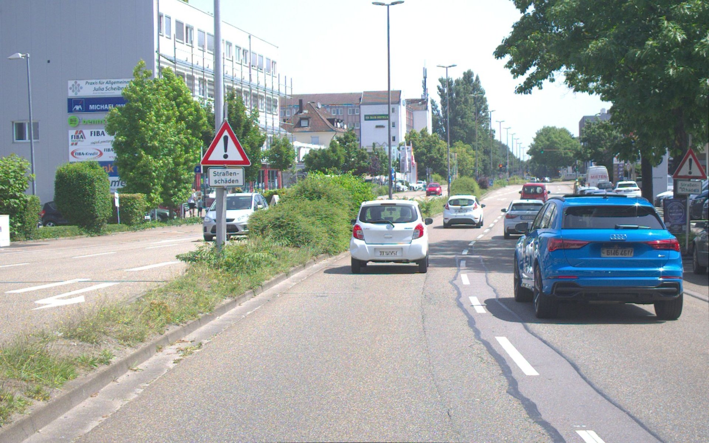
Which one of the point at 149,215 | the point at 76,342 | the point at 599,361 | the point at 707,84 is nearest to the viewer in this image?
the point at 76,342

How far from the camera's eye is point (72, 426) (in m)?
8.53

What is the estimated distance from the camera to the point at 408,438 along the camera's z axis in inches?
322

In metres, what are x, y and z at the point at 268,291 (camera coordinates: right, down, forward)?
(-1.35, 1.20, 20.45)

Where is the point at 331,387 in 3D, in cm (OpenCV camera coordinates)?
(-17, 138, 1032)

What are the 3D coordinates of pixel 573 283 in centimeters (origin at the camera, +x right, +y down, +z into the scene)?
(262, 78, 1503)

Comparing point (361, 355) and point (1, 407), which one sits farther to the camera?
point (361, 355)

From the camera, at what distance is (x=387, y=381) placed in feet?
35.1

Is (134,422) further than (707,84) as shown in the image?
No

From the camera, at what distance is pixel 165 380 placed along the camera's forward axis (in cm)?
1090

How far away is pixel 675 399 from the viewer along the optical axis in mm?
9868

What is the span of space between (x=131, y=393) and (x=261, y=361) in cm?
207

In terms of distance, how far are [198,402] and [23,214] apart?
35870 millimetres

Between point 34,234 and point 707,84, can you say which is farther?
point 34,234

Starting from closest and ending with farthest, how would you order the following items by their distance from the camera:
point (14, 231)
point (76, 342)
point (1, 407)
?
1. point (1, 407)
2. point (76, 342)
3. point (14, 231)

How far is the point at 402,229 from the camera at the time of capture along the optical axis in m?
25.5

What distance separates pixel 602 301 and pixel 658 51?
1283 cm

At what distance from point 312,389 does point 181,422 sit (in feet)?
5.58

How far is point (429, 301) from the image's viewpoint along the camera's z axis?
1941 cm

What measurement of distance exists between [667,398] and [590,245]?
536 cm

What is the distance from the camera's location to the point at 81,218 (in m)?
51.8

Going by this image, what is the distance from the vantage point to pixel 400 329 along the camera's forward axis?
15037 mm

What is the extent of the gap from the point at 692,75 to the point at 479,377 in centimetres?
1671
